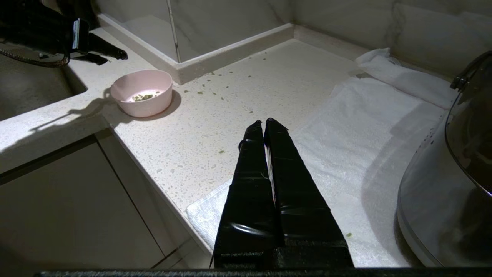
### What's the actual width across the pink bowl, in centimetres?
approximately 12.0cm

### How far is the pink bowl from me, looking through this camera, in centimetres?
approximately 54.4cm

